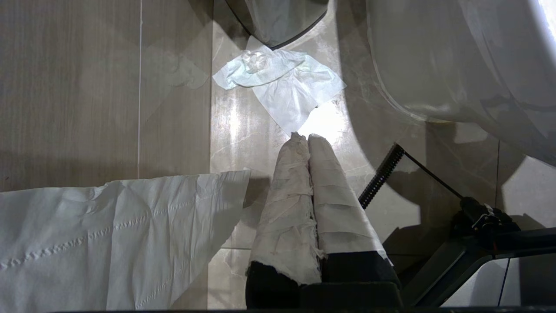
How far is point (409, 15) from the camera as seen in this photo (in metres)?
0.412

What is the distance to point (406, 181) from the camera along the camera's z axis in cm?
61.2

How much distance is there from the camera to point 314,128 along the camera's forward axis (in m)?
0.613

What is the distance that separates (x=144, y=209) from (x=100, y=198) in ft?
0.140

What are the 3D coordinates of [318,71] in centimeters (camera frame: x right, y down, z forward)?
(8.2, -18.8, 61.1)

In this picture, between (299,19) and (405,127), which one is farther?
(405,127)

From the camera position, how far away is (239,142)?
61.0 centimetres

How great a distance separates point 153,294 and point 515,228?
0.492 m

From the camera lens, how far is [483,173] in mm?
608

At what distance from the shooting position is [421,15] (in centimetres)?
37.5

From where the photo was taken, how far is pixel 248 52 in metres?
0.599

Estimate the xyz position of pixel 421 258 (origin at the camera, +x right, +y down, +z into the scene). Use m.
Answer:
(0.314, 0.224, 0.627)

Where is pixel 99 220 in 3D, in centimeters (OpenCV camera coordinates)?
(-8.3, 2.8, 12.7)

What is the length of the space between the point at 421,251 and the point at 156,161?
1.897ft

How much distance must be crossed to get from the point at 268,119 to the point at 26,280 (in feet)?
1.754

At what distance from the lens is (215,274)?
1.979 ft

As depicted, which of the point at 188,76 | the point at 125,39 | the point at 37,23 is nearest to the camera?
the point at 37,23

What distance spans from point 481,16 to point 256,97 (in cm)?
43.1

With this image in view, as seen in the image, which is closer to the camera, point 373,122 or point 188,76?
point 188,76

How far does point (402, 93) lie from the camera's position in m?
0.558

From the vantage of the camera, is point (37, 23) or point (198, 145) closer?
point (37, 23)

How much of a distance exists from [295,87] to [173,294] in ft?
1.577

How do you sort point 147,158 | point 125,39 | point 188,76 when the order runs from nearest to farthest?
point 125,39 < point 147,158 < point 188,76
